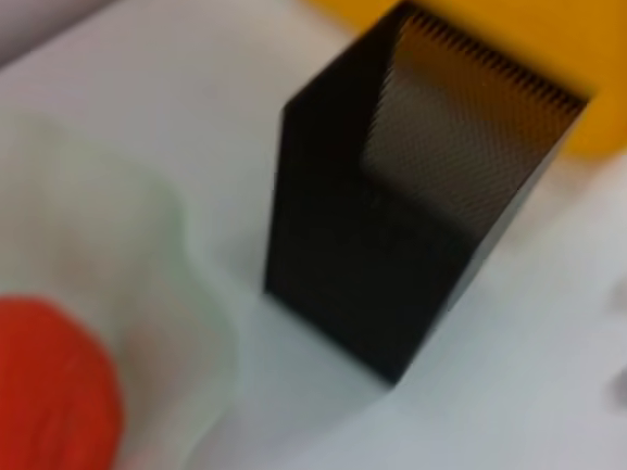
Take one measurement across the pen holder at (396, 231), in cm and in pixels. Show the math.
Real span ≈ 12.8 cm
Edge pixels: (295, 314), (482, 40)
Span in pixels = √((482 − 295)² + (314 − 40)²) = 332 px
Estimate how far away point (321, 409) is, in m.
0.26
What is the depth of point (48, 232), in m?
0.27
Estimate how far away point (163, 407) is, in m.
0.24
